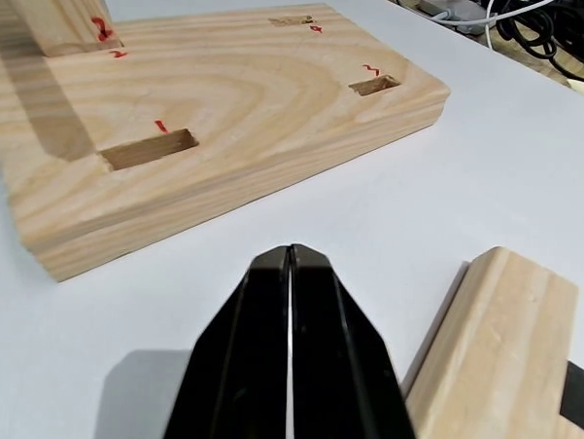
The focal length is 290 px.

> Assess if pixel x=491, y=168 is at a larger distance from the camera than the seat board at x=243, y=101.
Yes
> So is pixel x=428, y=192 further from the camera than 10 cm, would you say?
Yes
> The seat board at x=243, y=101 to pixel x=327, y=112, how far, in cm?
4.4
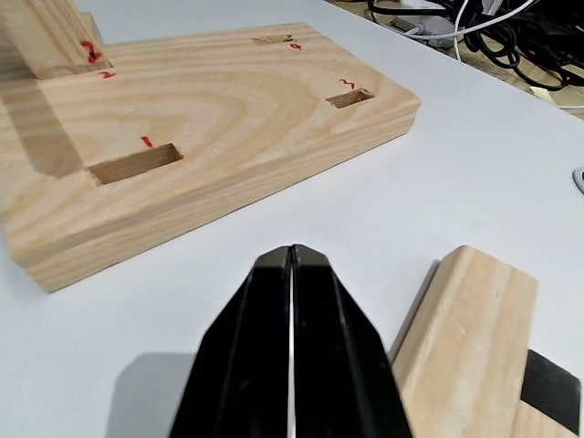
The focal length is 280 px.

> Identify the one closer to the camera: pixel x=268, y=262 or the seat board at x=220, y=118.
pixel x=268, y=262
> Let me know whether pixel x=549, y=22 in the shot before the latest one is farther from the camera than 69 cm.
No
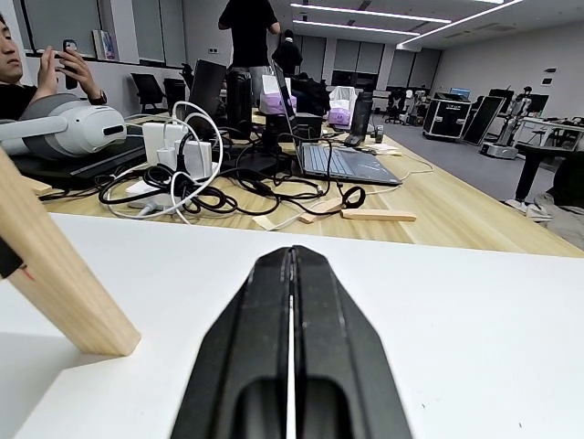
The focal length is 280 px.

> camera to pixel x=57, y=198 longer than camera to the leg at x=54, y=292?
Yes
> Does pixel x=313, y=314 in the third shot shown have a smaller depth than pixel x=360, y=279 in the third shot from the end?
Yes
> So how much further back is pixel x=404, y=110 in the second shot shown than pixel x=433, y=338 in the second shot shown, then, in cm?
8.9
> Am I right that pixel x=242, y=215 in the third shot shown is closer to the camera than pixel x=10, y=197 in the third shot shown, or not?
No
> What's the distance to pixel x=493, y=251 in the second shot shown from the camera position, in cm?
15.8
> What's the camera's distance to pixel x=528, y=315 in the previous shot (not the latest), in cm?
11.4
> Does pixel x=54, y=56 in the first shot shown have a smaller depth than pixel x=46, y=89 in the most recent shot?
Yes
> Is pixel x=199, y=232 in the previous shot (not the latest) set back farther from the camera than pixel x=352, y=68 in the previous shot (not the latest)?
No
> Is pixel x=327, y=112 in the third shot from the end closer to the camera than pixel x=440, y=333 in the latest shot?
Yes
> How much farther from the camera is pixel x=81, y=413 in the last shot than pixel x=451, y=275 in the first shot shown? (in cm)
2.9
